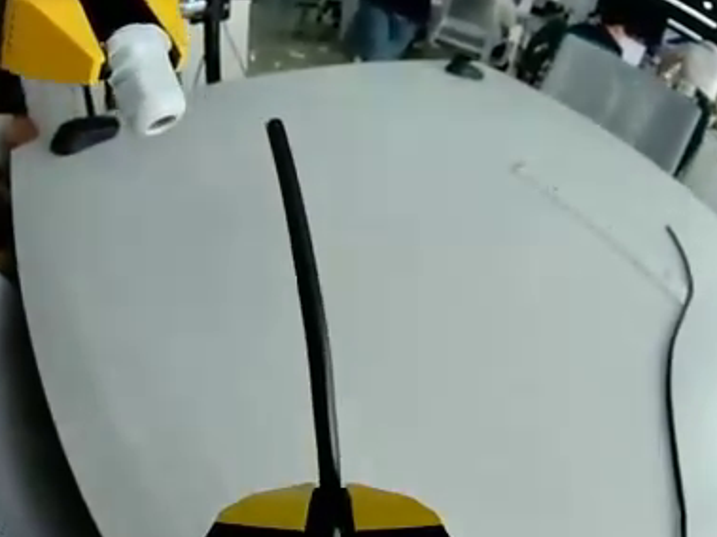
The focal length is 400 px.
How far away does point [8, 326] sit from the point where this was shot?
A. 13.7 cm
B. 23.3 cm
C. 8.1 cm
B. 23.3 cm
I'm trying to tell which is farther from the camera, point [339, 188] or point [38, 415].
A. point [38, 415]
B. point [339, 188]
B. point [339, 188]
which one closer to camera, point [203, 363] or point [163, 252]?
A. point [203, 363]
B. point [163, 252]
A. point [203, 363]
what's the gap in depth from point [78, 63] to point [244, 167]
A. 33.7 cm
B. 3.4 cm
C. 15.7 cm
D. 7.3 cm
A. 33.7 cm
